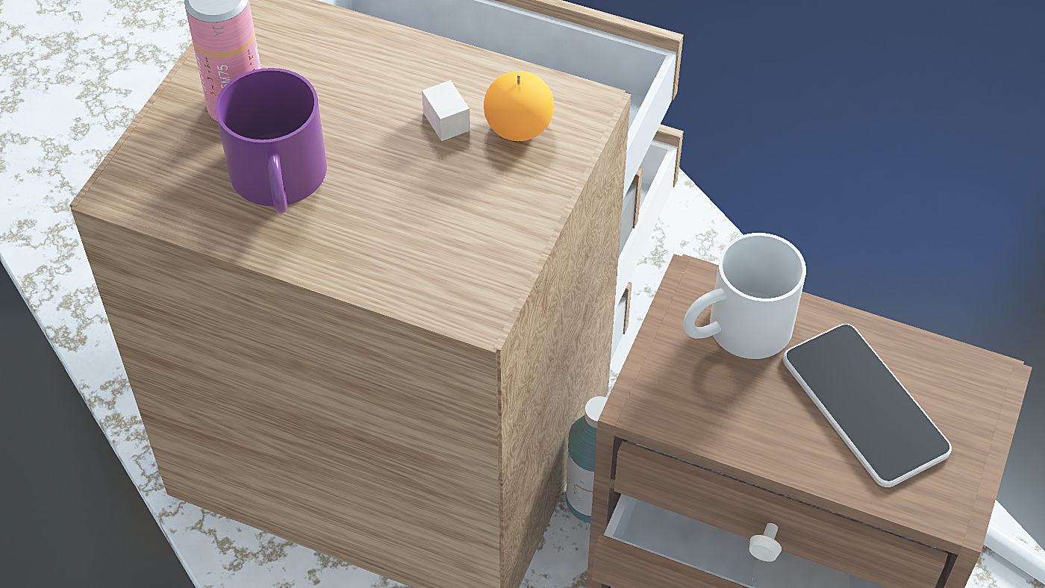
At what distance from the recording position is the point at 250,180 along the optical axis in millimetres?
1392

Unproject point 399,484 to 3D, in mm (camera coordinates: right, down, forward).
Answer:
(-116, 180, 1563)

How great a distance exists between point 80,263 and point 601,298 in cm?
69.4

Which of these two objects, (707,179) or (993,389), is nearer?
(993,389)

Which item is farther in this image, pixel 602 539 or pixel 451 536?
pixel 451 536

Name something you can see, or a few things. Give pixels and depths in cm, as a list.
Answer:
- phone [866, 405]: 142.1 cm

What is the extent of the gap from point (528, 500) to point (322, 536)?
0.238 meters

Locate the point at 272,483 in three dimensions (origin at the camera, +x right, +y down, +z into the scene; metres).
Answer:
(-0.253, 0.191, 1.671)

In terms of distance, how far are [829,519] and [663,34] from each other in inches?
21.93

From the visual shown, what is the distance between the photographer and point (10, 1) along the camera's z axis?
226.4 cm

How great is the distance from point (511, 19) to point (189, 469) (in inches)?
22.86

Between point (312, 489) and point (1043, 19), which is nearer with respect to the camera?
point (312, 489)

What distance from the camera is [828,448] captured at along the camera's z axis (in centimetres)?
140.5

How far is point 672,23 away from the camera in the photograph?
11.527 feet

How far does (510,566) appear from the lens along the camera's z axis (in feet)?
5.419

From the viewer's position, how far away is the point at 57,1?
2264 millimetres

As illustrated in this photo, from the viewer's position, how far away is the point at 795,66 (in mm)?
3436

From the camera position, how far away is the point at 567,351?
158.4 centimetres
